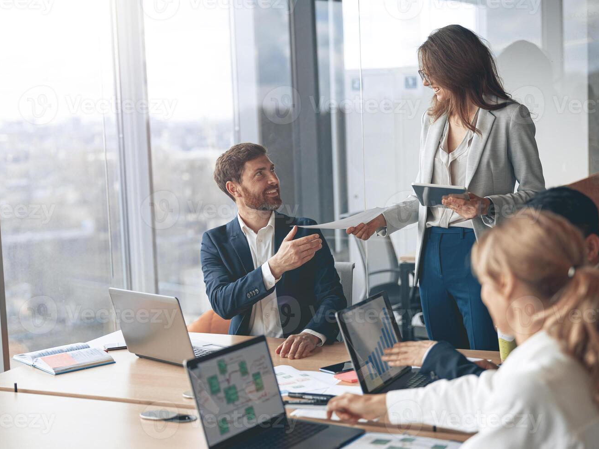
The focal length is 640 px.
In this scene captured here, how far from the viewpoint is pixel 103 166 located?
4.15 m

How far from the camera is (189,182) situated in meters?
4.64

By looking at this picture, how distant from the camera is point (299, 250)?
7.52ft

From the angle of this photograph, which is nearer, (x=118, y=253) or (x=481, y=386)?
(x=481, y=386)

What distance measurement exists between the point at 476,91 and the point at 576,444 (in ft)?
5.34

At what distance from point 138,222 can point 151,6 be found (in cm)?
149

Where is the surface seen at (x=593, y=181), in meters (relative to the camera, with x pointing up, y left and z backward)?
(0.23, -1.56, -3.38)

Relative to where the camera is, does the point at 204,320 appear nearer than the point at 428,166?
No

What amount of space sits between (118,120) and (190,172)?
2.09 ft

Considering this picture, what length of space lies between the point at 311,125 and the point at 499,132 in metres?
2.07

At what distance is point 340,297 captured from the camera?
8.16 ft

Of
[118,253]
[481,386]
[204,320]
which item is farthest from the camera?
[118,253]

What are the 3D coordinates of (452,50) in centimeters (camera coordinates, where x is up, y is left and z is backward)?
(63, -56, -233)

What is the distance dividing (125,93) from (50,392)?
281cm

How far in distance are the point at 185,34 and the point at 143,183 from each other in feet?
3.61

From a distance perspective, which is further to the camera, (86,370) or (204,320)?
(204,320)

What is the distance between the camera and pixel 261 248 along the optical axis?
103 inches

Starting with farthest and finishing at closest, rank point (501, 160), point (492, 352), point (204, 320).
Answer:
point (204, 320), point (501, 160), point (492, 352)

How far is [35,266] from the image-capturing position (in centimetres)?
365

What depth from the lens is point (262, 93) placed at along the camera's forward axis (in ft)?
14.8

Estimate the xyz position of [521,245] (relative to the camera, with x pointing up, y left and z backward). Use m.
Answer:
(-0.03, -0.37, -1.07)

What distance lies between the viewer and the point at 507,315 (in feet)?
3.67

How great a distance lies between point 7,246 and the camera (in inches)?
135
